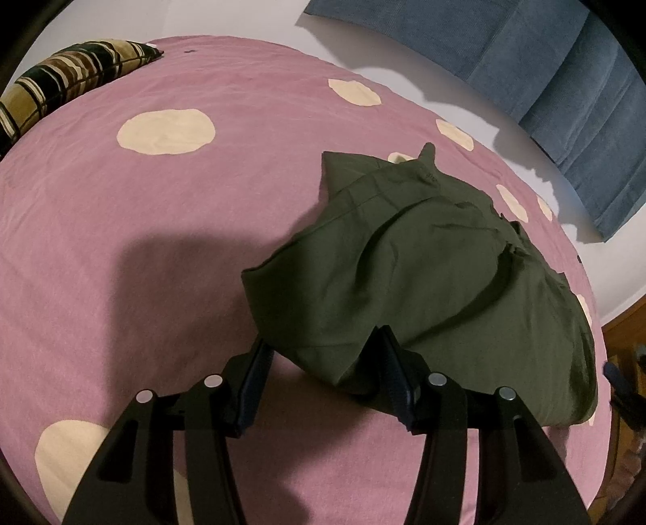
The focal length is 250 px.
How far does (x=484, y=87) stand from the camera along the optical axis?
428 millimetres

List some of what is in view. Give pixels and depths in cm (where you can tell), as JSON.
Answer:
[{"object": "dark olive-green garment", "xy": [424, 279], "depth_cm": 14.3}, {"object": "wooden floor", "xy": [622, 335]}, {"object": "blue curtain", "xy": [545, 69]}]

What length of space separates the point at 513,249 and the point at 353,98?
0.33 m

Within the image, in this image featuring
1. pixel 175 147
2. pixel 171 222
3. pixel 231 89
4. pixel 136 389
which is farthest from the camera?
pixel 231 89

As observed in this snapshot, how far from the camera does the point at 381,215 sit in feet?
0.53

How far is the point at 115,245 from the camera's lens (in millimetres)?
106

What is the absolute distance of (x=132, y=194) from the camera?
0.416 ft

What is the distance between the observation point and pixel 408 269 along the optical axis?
5.61 inches

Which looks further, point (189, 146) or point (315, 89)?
point (315, 89)

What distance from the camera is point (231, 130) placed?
197 mm

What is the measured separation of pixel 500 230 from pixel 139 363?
33.9 cm

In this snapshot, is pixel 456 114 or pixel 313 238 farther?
pixel 456 114

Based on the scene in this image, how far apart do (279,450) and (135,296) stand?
0.10m

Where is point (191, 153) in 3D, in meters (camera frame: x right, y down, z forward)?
(-0.110, -0.095, 0.165)

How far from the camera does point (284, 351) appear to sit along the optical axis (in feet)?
0.32

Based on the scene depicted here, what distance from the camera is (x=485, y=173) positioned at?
40.2cm

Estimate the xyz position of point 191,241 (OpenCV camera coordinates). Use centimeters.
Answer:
(-7.8, -1.6, 12.9)

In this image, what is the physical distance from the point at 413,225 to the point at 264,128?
0.17 meters
